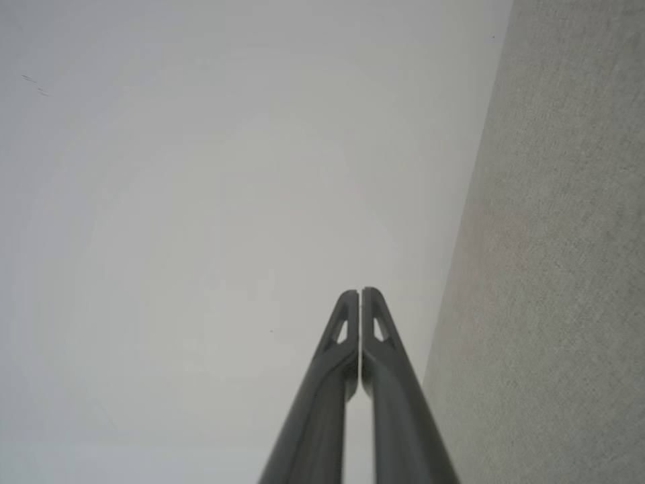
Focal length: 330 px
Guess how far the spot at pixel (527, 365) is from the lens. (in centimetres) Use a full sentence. Seen from the camera, the spot at pixel (527, 365) lies at a depth of 22.5cm.
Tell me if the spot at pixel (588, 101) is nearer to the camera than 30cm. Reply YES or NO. YES
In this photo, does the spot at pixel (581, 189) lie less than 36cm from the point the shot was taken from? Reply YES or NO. YES
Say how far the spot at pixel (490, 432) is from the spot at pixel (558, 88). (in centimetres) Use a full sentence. The vector from the spot at pixel (490, 432) to the spot at pixel (558, 88) has a length of 28.5cm.
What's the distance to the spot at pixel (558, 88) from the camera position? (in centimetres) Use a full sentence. The camera sees the spot at pixel (558, 88) at a depth of 19.9cm.
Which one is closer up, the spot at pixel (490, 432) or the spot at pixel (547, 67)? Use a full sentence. Of the spot at pixel (547, 67) and the spot at pixel (490, 432), the one nearer the lens is the spot at pixel (547, 67).
